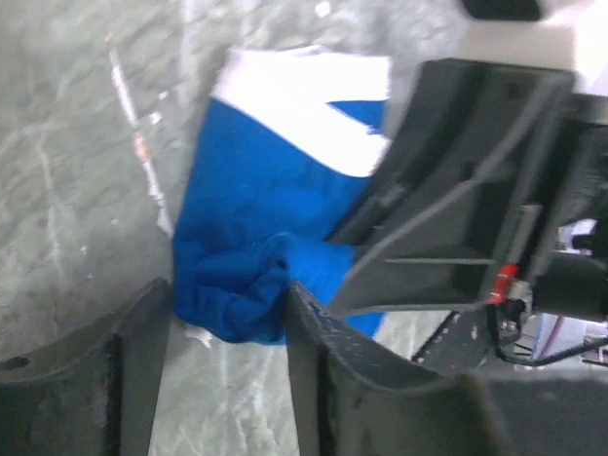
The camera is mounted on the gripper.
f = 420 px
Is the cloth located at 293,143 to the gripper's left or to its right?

Going by the photo, right.

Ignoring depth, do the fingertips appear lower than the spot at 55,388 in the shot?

No.

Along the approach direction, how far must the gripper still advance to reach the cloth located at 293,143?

That'd be 6.2 centimeters.

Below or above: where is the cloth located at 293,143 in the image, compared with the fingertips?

In the image, the cloth located at 293,143 is above the fingertips.

